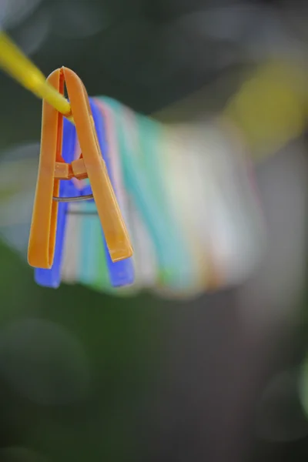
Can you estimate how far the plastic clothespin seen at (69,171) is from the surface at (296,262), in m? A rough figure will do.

~0.11 m

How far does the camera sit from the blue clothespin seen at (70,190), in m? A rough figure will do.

~0.24 m

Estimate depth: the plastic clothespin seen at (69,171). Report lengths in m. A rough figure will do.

~0.22 m

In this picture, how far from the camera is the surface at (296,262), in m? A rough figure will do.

~0.27 m

